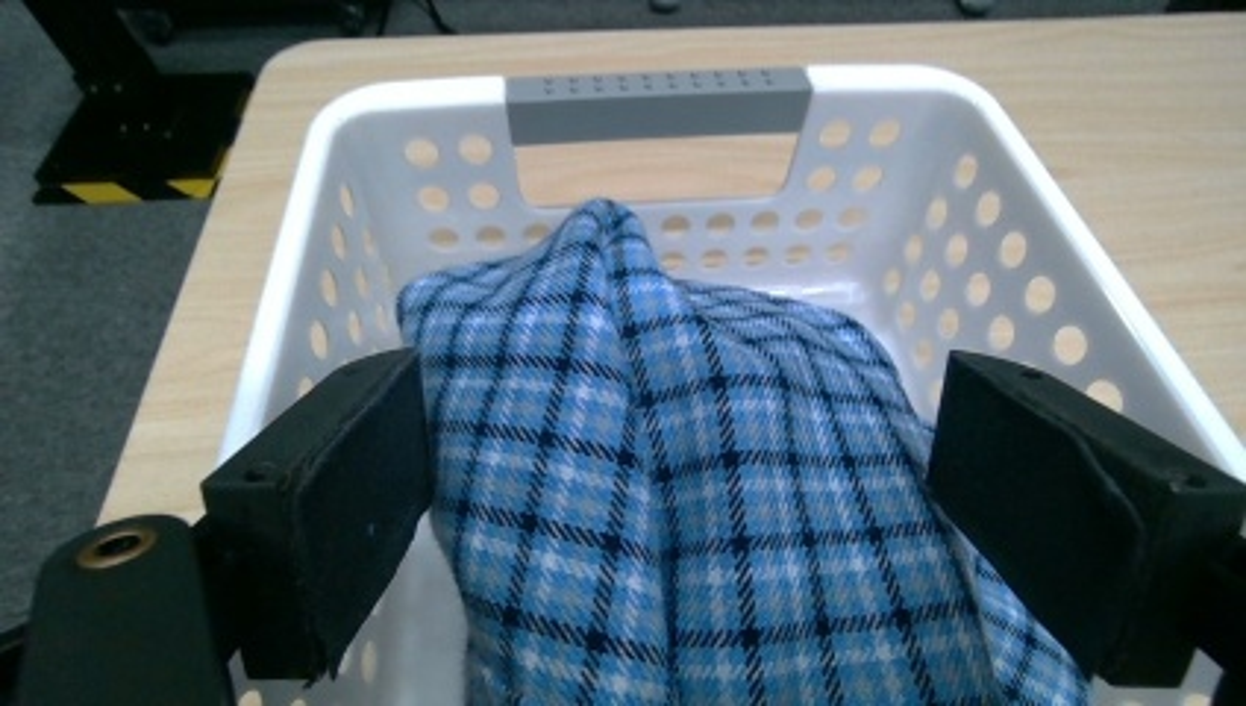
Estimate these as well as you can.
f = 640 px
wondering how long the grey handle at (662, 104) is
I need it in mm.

approximately 77 millimeters

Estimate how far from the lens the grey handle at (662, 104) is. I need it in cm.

approximately 16.3 centimeters

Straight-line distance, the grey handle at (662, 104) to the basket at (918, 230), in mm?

approximately 87 millimeters

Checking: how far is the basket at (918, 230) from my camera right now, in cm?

approximately 19.0 centimeters

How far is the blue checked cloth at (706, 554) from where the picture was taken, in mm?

approximately 81 millimeters

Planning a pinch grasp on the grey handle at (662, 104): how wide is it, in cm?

approximately 1.5 centimeters

